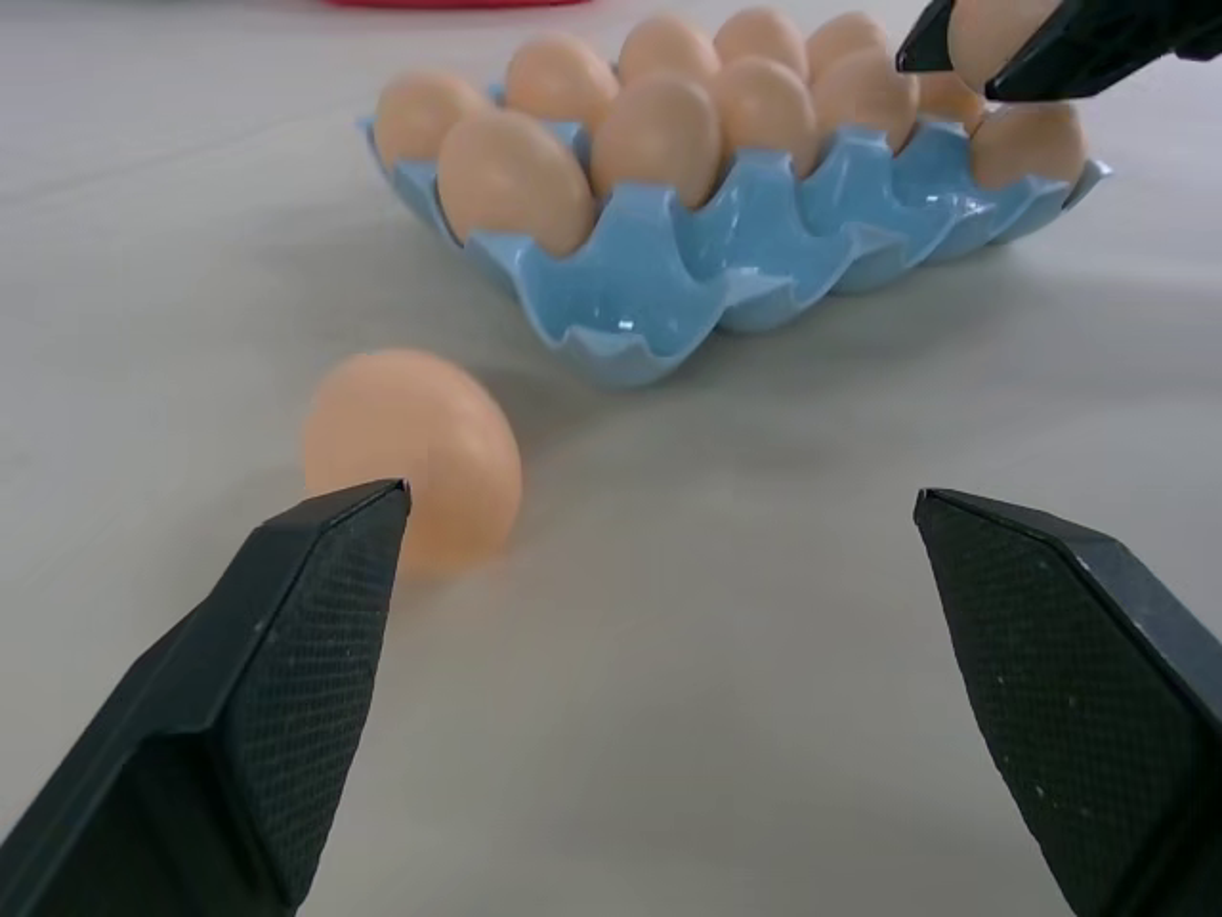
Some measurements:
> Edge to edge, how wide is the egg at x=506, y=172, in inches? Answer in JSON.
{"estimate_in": 1.6}
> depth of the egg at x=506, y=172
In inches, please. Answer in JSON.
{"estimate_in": 7.7}
